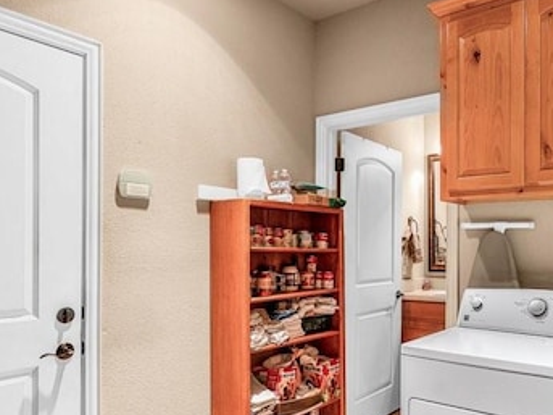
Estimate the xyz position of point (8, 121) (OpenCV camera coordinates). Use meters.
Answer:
(-0.90, -0.28, 1.88)

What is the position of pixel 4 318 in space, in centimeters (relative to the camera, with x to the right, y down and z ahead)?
(-93, 39, 182)

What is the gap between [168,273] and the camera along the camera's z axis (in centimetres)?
228

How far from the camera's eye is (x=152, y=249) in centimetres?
223

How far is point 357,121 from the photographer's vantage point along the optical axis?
2971 millimetres

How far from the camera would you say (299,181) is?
307 centimetres

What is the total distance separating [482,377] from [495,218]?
995 mm

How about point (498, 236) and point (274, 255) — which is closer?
point (498, 236)

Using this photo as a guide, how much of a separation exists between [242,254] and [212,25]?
1.16 m

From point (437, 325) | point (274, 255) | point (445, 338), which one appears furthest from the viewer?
point (437, 325)

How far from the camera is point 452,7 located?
2.10m

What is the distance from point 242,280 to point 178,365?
49 centimetres

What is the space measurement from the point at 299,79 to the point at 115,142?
1.34 metres

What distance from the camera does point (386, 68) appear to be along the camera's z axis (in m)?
2.83

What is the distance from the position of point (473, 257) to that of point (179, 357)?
1.50 metres

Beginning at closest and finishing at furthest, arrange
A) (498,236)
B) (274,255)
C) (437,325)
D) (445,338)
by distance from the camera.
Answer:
(445,338) → (498,236) → (274,255) → (437,325)

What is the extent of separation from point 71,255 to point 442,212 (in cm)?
306

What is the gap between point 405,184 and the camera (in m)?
4.04

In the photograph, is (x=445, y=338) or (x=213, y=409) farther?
(x=213, y=409)

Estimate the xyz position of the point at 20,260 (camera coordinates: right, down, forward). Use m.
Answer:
(-0.89, 0.20, 1.86)

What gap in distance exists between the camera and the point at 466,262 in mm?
2364

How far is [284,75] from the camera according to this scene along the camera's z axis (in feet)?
9.84

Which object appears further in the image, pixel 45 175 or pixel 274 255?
pixel 274 255
